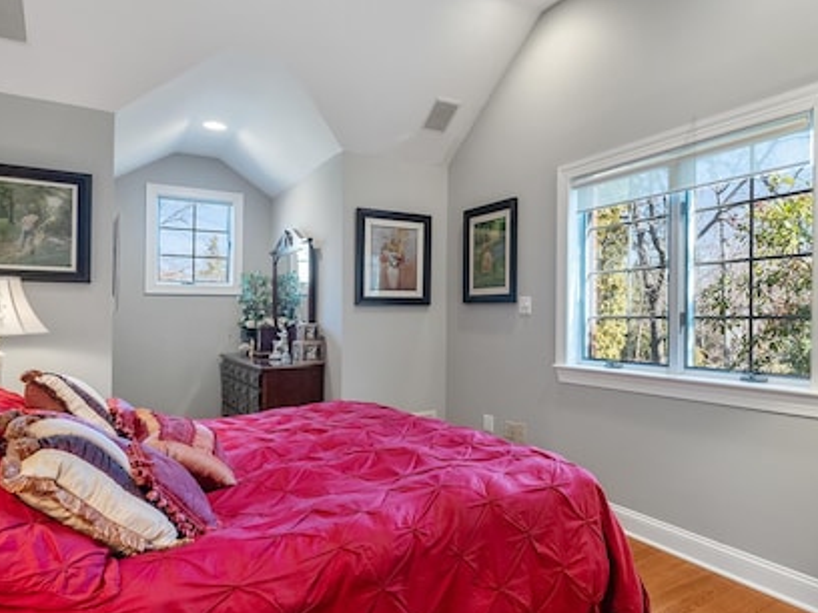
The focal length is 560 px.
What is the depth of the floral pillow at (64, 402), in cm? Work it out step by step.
Edge pixels: (21, 382), (111, 412)
Real size ≈ 27.9 cm
Size in pixels = √((111 - 21)² + (412 - 382)²) = 95 px
Distance from the camera = focal length × real size / size in pixels = 560 × 27.9 / 95 = 164.5 cm
